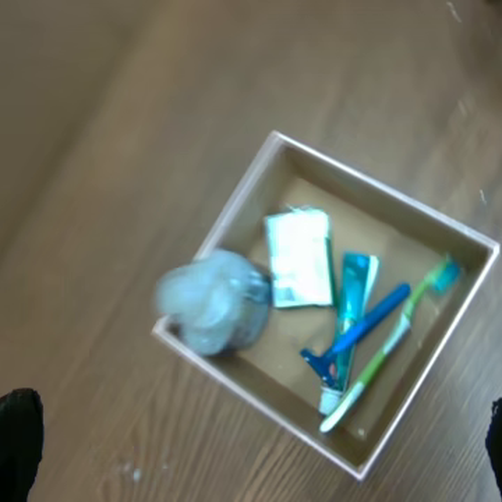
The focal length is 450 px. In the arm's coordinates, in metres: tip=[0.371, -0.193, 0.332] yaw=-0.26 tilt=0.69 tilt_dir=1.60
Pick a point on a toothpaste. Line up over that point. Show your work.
Toothpaste: pixel (359, 264)
Spot straight below the gripper: (352, 361)
Offset right in the image ~ 0.008 m
Offset up in the image ~ 0.088 m
Image right, in the arm's axes = (cos(yaw), sin(yaw)) = (cos(-0.26), sin(-0.26)) = (0.966, -0.257)
Image up, in the arm's axes = (-sin(yaw), cos(yaw)) = (0.257, 0.966)
Move = offset right * image right + offset up * image up = 0.008 * (0.966, -0.257) + 0.088 * (0.257, 0.966) = (0.030, 0.083) m
New position = tip + move = (0.371, -0.193) + (0.030, 0.083) = (0.401, -0.110) m
Distance to move = sqrt(0.030**2 + 0.083**2) = 0.088 m
Lined up before the move (within 0.02 m)? 0.088 >= 0.02, so no
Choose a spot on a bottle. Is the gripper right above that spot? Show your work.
Bottle: pixel (214, 293)
Spot straight below the gripper: (352, 361)
Offset right in the image ~ -0.089 m
Offset up in the image ~ 0.049 m
Image right, in the arm's axes = (cos(yaw), sin(yaw)) = (cos(-0.26), sin(-0.26)) = (0.966, -0.257)
Image up, in the arm's axes = (-sin(yaw), cos(yaw)) = (0.257, 0.966)
Move = offset right * image right + offset up * image up = -0.089 * (0.966, -0.257) + 0.049 * (0.257, 0.966) = (-0.073, 0.070) m
New position = tip + move = (0.371, -0.193) + (-0.073, 0.070) = (0.298, -0.123) m
Distance to move = sqrt((-0.073)**2 + 0.070**2) = 0.101 m
Lined up (within 0.02 m)? 0.101 >= 0.02, so no
